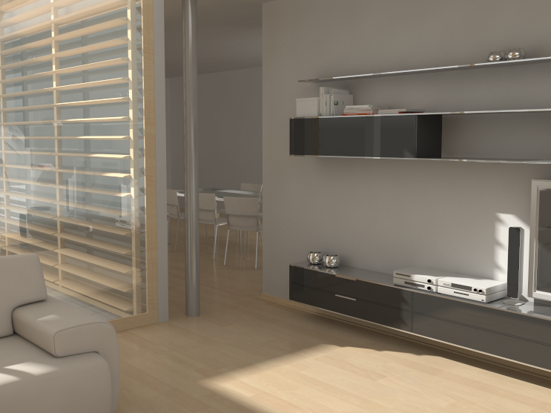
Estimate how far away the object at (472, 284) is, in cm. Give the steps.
Endpoints: (437, 280), (506, 289)
Actual size ≈ 45.4 cm
Apparent size = √((506 − 437)² + (289 − 280)²) = 70 px
Focal length ≈ 660 px
Distance = focal length × actual size ÷ apparent size = 660 × 45.4 ÷ 70 = 428.1 cm
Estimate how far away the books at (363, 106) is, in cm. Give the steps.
Endpoints: (345, 107), (381, 106)
Actual size ≈ 27.0 cm
Apparent size = √((381 − 345)² + (107 − 106)²) = 36 px
Distance = focal length × actual size ÷ apparent size = 660 × 27.0 ÷ 36 = 495.0 cm
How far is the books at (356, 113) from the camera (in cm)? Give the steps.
Endpoints: (342, 113), (376, 112)
Actual size ≈ 24.6 cm
Apparent size = √((376 − 342)² + (113 − 112)²) = 34 px
Distance = focal length × actual size ÷ apparent size = 660 × 24.6 ÷ 34 = 477.5 cm
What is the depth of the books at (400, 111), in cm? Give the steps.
Endpoints: (377, 111), (423, 110)
Actual size ≈ 32.3 cm
Apparent size = √((423 − 377)² + (111 − 110)²) = 46 px
Distance = focal length × actual size ÷ apparent size = 660 × 32.3 ÷ 46 = 463.4 cm
